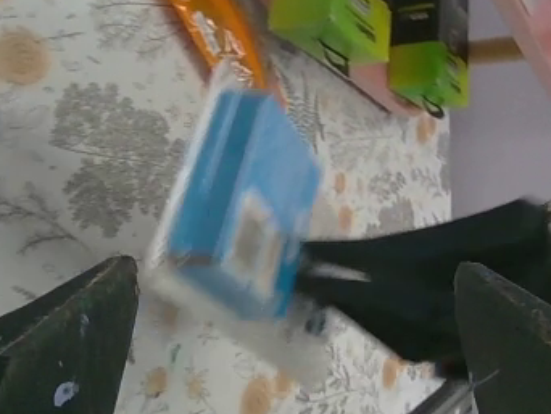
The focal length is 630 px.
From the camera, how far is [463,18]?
683mm

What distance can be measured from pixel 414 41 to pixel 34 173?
425 mm

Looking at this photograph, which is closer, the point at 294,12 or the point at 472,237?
the point at 472,237

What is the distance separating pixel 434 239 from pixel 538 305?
0.177m

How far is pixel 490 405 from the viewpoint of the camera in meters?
0.122

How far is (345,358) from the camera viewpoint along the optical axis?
2.044 feet

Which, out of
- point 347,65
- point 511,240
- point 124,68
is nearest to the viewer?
point 511,240

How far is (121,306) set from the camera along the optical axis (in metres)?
0.141

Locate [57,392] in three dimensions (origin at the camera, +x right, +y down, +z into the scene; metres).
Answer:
(-0.036, 0.030, 0.105)

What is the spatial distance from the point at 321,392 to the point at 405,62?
1.096 ft

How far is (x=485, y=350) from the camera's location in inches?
4.92

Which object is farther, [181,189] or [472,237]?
[472,237]

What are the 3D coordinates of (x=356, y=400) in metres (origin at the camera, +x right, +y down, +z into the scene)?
(0.083, 0.197, 0.644)

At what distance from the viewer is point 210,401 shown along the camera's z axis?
0.452 meters

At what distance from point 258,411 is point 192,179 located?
30.8cm

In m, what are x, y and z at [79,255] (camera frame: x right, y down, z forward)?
(-0.109, 0.027, 0.359)

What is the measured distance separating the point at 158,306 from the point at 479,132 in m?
0.656

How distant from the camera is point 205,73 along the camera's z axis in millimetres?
449

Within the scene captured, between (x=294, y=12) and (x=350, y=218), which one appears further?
(x=350, y=218)

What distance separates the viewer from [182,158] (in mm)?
429

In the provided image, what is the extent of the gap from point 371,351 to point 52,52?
1.523ft

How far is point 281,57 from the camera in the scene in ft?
1.743

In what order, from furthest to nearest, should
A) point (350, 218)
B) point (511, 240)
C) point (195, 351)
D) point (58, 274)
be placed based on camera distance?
point (350, 218) → point (195, 351) → point (58, 274) → point (511, 240)
